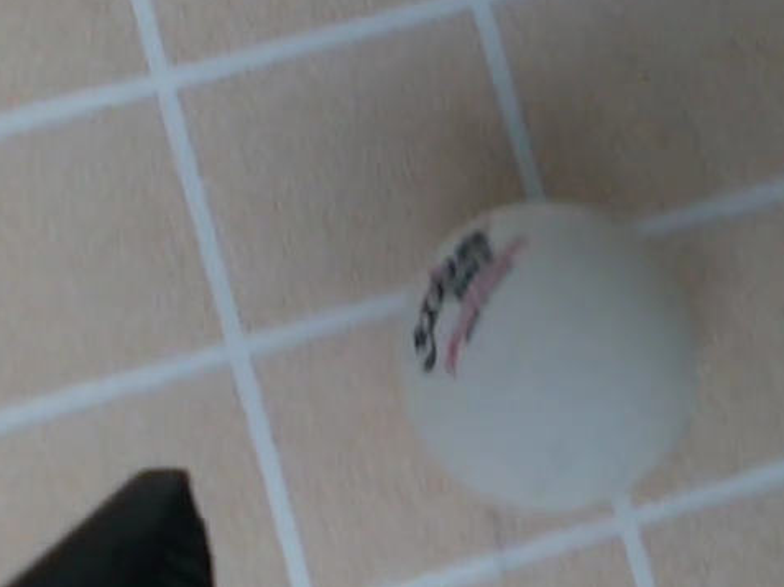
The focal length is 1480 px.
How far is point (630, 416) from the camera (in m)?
0.185
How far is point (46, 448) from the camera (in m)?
0.212
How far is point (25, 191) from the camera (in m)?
0.214
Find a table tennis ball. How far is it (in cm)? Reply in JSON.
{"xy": [551, 380], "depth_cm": 18.1}
